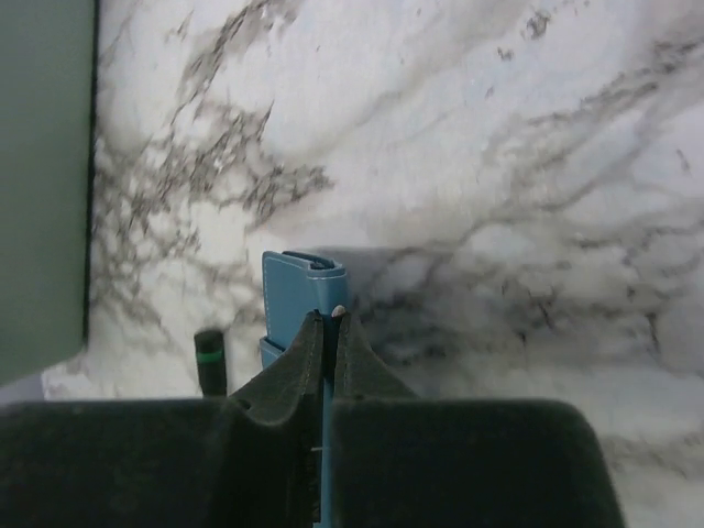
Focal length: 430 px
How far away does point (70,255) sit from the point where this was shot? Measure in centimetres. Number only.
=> 38.3
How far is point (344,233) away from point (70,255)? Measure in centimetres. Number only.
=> 30.7
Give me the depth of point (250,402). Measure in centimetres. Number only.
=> 7.7
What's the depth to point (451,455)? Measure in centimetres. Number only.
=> 3.1
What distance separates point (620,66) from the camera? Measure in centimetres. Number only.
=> 12.8
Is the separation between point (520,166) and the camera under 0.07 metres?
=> No
